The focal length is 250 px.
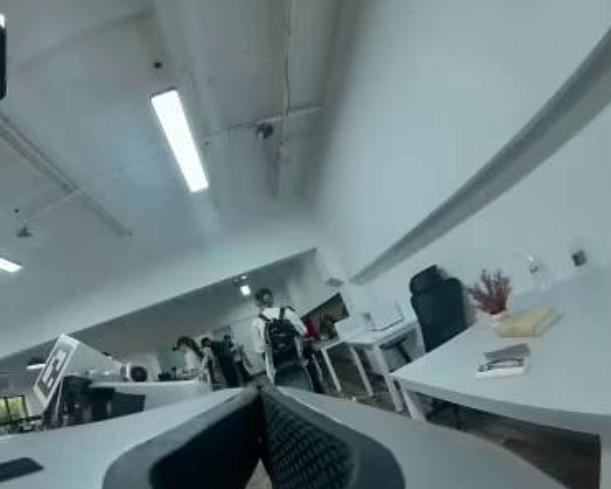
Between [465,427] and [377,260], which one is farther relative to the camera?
[377,260]

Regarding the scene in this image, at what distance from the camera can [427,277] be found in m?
2.018

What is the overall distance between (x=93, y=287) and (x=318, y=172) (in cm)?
375.6

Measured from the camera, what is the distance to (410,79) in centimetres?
143.5

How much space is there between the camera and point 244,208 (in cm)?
375.1

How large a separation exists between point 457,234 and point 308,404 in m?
1.976

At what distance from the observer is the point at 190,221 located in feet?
11.600

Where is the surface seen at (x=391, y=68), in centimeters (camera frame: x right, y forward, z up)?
(61.5, 153.2, 120.4)

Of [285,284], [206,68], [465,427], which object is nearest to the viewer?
[465,427]

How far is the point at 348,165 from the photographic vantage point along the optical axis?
255.4 cm

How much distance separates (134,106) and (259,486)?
139.40 inches

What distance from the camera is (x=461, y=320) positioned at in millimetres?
1697

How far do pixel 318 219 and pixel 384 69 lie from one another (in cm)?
240.9

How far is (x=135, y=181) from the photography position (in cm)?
260.3

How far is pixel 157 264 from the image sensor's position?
323.9cm

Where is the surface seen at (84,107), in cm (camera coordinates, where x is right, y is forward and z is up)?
(-191.3, 157.9, 130.8)

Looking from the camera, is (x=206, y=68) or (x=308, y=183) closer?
(x=206, y=68)

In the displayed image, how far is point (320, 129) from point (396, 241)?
1539 millimetres

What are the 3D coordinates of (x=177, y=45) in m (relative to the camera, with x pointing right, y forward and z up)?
(-0.922, 1.506, 1.585)

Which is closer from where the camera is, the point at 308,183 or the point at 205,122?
the point at 205,122

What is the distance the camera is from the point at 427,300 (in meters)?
2.035

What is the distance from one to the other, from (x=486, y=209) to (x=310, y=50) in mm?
1865

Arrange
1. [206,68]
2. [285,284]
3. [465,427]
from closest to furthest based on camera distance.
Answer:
[465,427] < [206,68] < [285,284]
